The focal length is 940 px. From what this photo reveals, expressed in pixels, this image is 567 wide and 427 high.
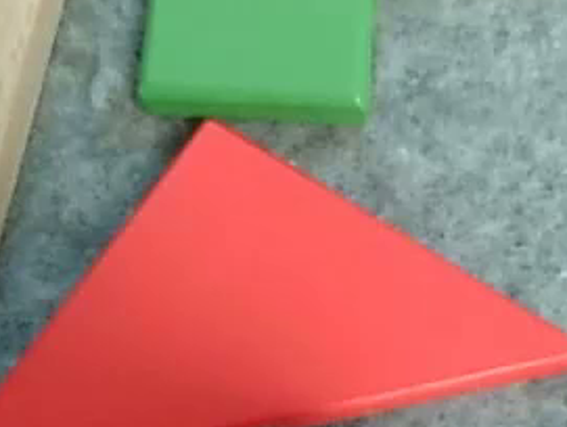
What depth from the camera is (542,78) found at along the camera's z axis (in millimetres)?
151

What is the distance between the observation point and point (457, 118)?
14.9cm

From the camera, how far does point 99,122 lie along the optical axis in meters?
0.151

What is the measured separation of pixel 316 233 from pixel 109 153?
0.120ft

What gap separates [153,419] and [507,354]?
0.049 m

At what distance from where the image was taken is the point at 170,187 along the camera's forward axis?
5.42 inches

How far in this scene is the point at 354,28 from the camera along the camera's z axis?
144 millimetres

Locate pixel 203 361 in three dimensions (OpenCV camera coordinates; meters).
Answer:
(-0.011, 0.020, 0.129)

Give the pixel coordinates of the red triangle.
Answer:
[252, 338]

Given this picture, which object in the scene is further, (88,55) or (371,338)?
(88,55)

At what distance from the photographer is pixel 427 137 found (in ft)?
0.486

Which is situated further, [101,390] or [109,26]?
[109,26]

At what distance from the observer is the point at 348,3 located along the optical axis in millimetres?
145

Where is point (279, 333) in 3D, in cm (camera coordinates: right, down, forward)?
(-0.1, 1.7, 13.0)

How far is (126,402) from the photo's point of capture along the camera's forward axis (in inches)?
5.03

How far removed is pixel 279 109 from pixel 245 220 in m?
0.019
